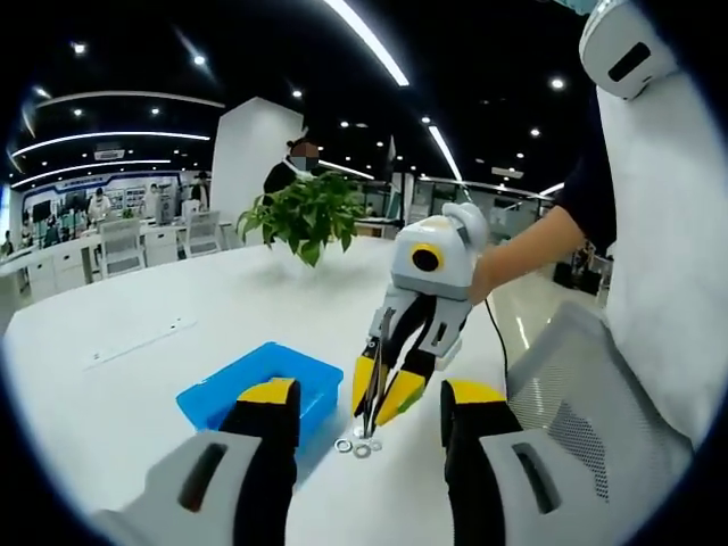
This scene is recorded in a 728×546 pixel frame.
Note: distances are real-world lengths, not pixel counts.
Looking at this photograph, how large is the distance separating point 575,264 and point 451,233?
5.647m

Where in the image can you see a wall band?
(85,179)

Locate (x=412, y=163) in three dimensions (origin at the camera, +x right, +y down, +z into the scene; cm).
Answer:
(102.5, -260.7, 514.9)

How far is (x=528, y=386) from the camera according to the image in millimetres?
287

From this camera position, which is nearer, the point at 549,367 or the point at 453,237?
the point at 453,237

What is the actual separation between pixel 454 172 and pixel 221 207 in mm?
4912

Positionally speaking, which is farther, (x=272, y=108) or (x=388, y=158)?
(x=272, y=108)

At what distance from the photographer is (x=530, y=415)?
0.240m

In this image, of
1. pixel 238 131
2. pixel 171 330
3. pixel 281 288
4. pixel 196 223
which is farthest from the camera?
pixel 238 131

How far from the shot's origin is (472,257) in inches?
7.78

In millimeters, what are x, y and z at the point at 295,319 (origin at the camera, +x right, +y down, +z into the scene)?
(-156, 95, 489)

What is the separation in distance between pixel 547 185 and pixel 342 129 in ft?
16.003

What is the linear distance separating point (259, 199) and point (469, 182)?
213.27 inches

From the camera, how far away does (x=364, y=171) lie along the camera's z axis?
522.0 cm

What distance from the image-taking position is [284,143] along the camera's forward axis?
10.066ft

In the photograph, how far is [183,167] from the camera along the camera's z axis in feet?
12.669

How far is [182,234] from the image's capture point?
2.125m

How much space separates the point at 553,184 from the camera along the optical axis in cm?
424.4
